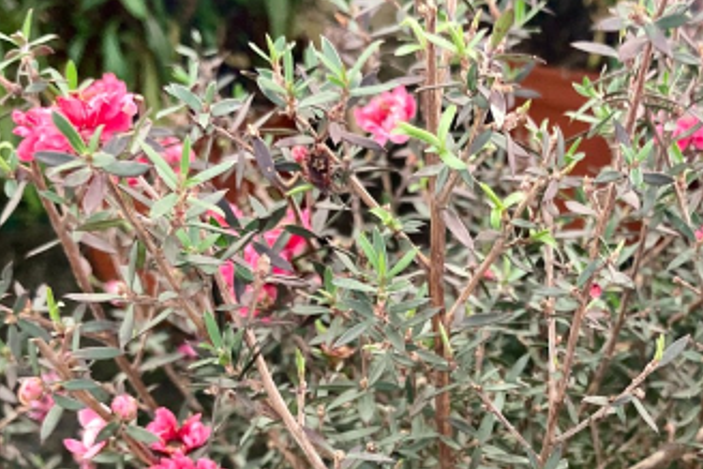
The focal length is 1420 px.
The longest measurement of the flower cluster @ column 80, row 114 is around 1.0 inches.
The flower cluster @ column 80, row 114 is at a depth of 11.5 inches.
